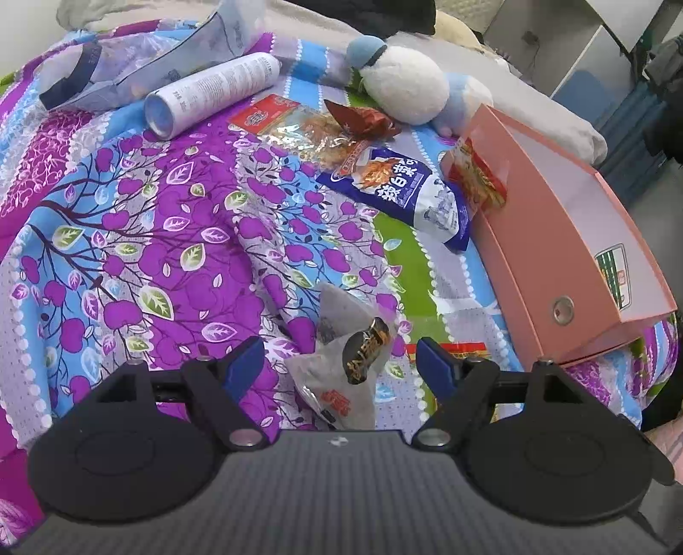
The distance from the camera to the red packet at 477,175 minus the distance to the patterned bedspread at 127,238 comes out to twelve centimetres.
The blue snack bag at 406,192 is farther from the camera than the grey snack packet at 354,363 by fifteen centimetres.
Of the white spray can at 213,94 and the plush toy at 406,89, the more remote from the camera is the plush toy.
The range from the camera to the dark red wrapper at 358,121 is thirty-five centimetres.
The distance from the camera to the pink box at 555,255 is twenty-five centimetres.
The spot at pixel 316,96 has a depth from the camera of forty-two centimetres.
The spot at pixel 404,65 has a depth from the camera of forty centimetres.
The estimated depth of the spot at pixel 189,21 from the camera is thirty-eight centimetres.
